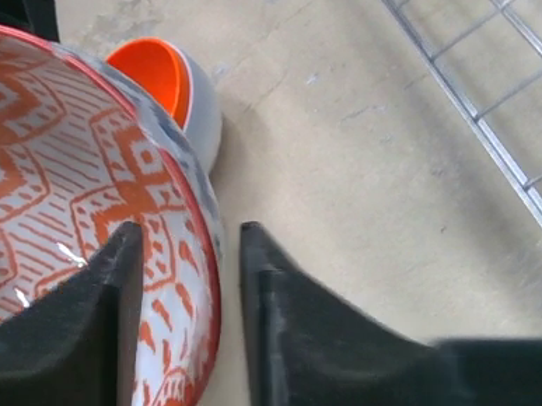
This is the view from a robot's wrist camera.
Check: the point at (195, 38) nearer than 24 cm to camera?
No

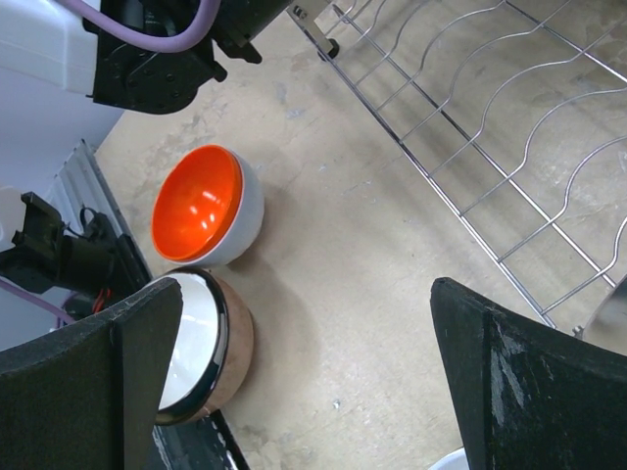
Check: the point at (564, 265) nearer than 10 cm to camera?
No

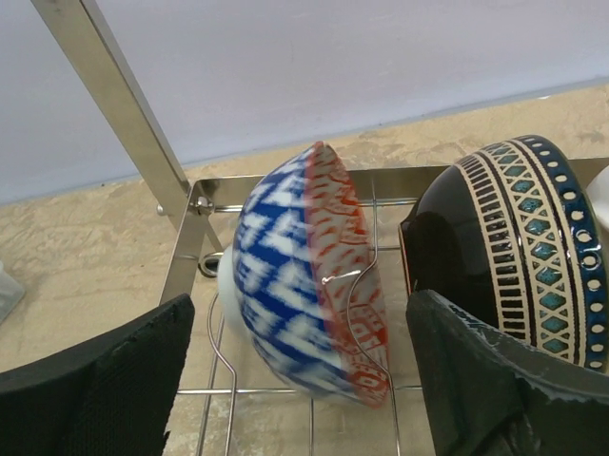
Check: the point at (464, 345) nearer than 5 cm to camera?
No

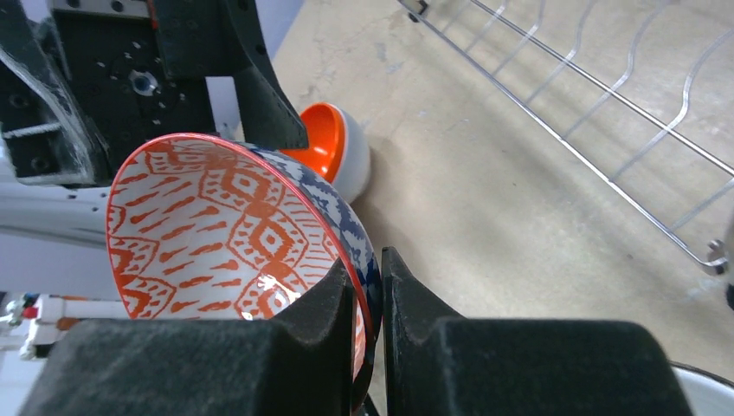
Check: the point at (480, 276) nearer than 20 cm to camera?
No

